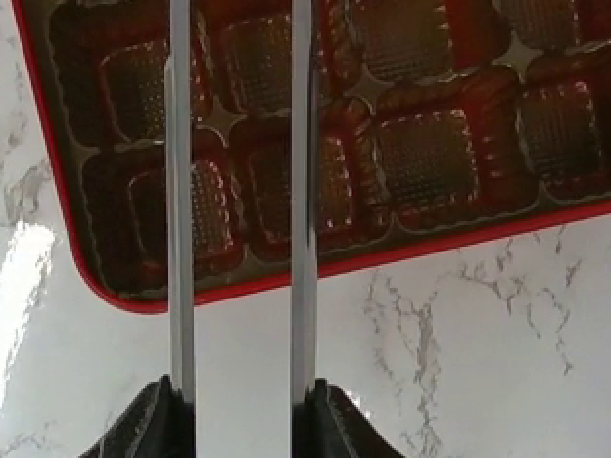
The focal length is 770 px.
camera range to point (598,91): 10.5 in
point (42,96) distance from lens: 8.3 in
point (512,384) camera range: 10.8 in
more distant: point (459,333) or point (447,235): Point (459,333)
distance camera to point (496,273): 10.8 in
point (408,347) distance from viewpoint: 10.7 in
